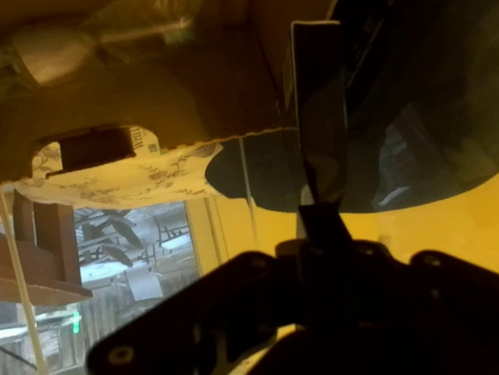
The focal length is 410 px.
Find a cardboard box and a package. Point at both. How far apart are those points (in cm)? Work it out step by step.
Cardboard box: pixel (217, 92), depth ≈ 30.9 cm
Package: pixel (320, 108), depth ≈ 16.5 cm
Gap in the image plane ≈ 6.4 cm
Depth gap = 30.9 − 16.5 = 14.4 cm
Straight-line distance = √(gap in the image plane² + depth gap²) = √(6.4² + 14.4²) = 15.8 cm
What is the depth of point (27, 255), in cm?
54.2
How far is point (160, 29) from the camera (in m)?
0.303
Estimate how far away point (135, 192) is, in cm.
58.3
